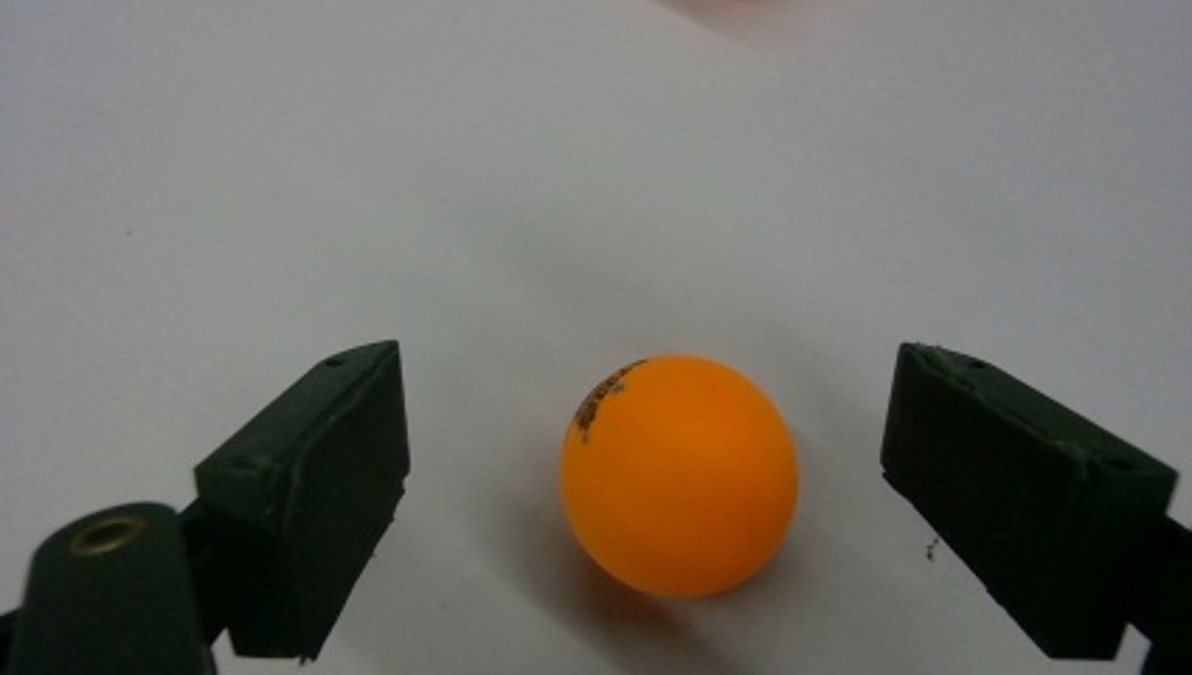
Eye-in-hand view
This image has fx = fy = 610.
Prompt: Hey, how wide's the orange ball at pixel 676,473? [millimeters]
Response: ~37 mm.

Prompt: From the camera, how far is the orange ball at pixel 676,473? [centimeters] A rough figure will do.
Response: ~9 cm.

